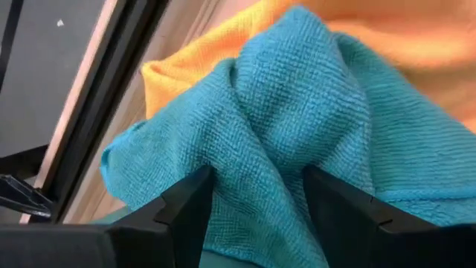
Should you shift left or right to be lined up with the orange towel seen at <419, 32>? Right.
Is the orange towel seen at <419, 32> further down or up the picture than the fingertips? Up.
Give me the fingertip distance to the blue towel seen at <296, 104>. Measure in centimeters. Approx. 4 centimeters.
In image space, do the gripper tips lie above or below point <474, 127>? Below.
